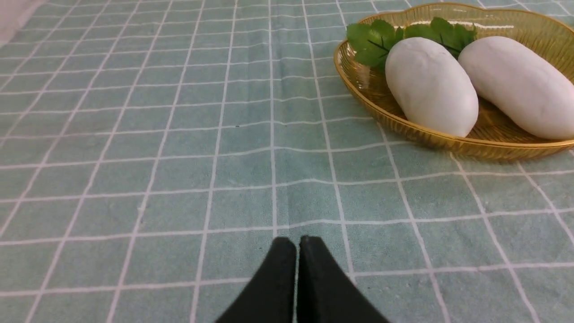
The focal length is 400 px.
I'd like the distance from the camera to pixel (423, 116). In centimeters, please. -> ~30.0 cm
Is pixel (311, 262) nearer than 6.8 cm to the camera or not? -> no
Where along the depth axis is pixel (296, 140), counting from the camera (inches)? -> ~13.2 in
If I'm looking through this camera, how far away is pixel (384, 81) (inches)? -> ~15.5 in
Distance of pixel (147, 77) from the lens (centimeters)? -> ~42.1 cm
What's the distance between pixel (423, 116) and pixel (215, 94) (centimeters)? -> ~19.8 cm
